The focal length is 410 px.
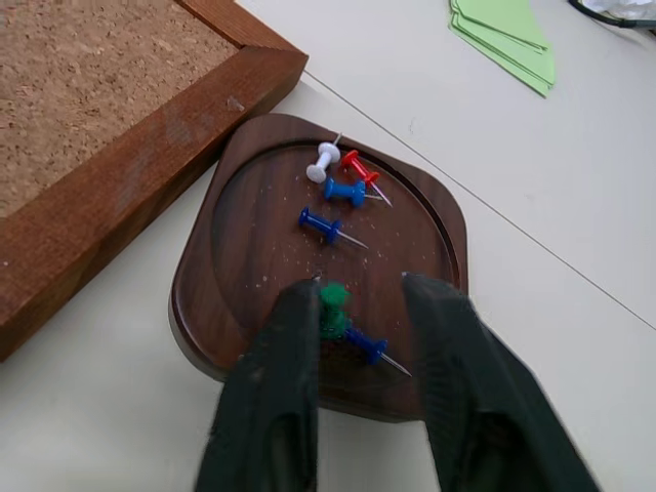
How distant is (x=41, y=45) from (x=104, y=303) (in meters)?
0.085

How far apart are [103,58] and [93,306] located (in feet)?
0.270

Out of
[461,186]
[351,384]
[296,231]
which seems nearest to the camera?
[351,384]

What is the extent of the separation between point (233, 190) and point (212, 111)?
0.097ft

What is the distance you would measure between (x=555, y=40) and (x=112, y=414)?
0.372m

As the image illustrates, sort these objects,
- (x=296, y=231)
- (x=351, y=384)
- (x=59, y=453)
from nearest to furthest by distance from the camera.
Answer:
1. (x=59, y=453)
2. (x=351, y=384)
3. (x=296, y=231)

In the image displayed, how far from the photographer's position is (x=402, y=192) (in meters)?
0.162

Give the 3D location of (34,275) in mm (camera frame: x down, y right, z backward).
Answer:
(7, -66, -91)

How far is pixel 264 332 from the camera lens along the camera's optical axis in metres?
0.076

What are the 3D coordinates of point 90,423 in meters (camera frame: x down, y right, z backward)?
(0.041, -0.054, -0.091)

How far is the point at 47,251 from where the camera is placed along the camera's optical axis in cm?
9.4

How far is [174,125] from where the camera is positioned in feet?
0.413

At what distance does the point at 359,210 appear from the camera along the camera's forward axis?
0.150 meters

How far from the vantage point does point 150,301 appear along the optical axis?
4.28 inches

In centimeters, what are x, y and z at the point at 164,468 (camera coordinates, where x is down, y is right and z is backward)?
(5.2, -3.7, -9.2)

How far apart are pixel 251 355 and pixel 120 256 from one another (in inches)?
2.42

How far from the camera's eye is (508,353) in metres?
0.070

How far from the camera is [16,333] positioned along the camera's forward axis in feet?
0.291

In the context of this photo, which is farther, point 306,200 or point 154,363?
point 306,200

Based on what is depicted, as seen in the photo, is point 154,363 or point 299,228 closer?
point 154,363

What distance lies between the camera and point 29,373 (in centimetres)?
9.0

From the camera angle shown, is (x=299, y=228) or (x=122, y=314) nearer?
(x=122, y=314)

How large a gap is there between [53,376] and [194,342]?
3.2 cm
